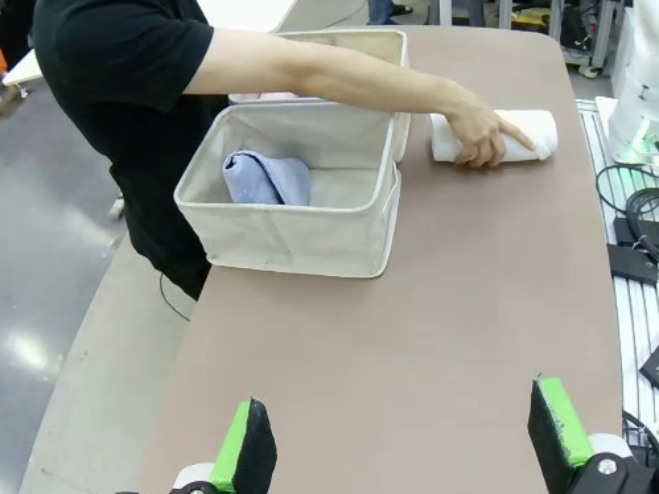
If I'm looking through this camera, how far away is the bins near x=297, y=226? 0.312 m
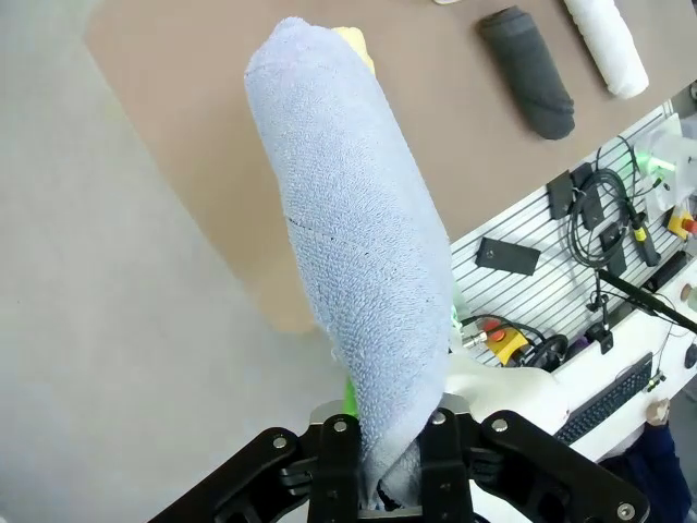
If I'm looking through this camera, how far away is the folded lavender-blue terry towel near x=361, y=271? 0.127 m
